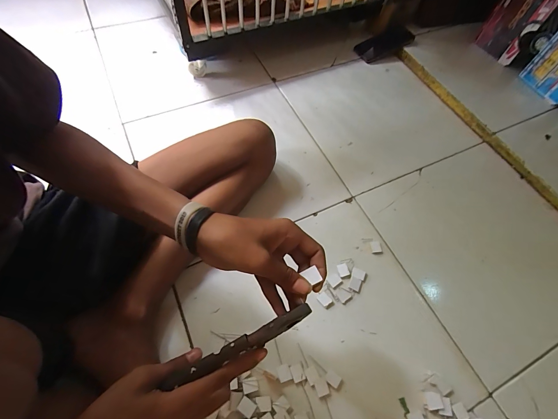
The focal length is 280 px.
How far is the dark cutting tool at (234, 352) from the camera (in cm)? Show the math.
Opposite edges: (159, 390), (311, 309)
Real size across the view ≈ 17.5 cm
Apparent size = √((311 − 159)² + (390 − 309)²) = 172 px
Depth = focal length × real size / apparent size = 280 × 17.5 / 172 = 28.5 cm
